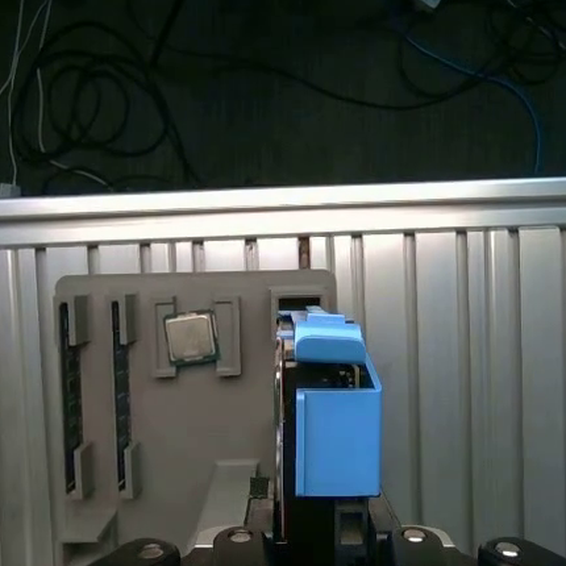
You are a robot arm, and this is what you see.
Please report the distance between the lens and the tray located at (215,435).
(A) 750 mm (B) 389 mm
B
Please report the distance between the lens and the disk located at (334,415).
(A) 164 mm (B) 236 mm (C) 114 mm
C
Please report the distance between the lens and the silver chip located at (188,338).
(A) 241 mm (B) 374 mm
B
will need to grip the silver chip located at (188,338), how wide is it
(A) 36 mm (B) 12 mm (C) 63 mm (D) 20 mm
A
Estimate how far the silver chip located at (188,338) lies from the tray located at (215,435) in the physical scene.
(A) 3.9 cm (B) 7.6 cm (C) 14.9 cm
B
